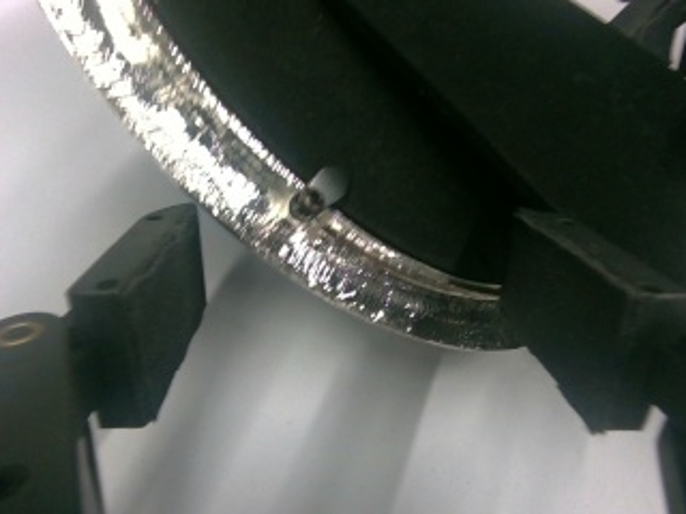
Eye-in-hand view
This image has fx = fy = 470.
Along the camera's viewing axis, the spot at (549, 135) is 4.6 inches out.
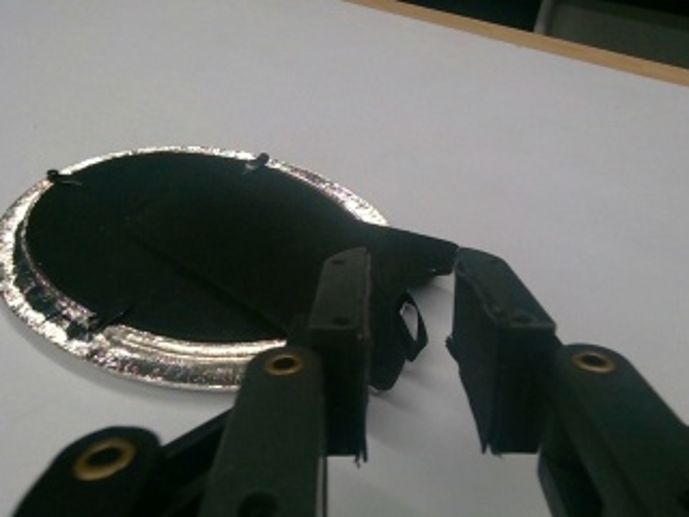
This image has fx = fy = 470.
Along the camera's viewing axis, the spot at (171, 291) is 7.0 inches out.
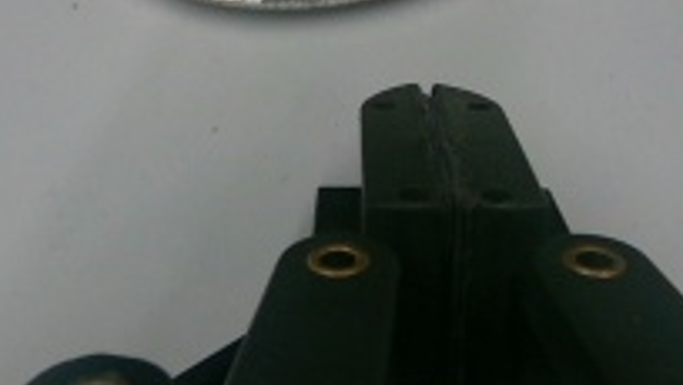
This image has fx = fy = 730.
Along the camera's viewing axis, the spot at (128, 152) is 5.0 inches out.
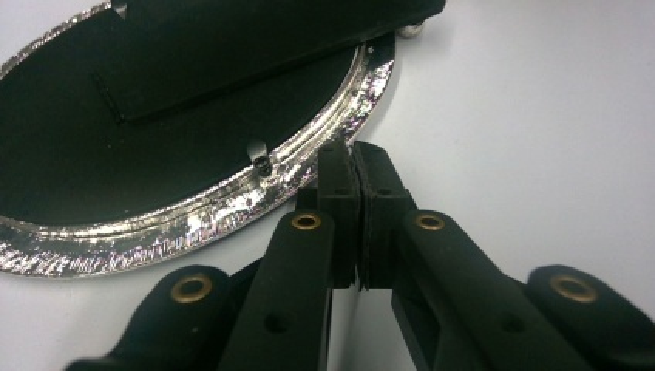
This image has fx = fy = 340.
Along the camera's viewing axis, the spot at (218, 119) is 4.5 inches out.
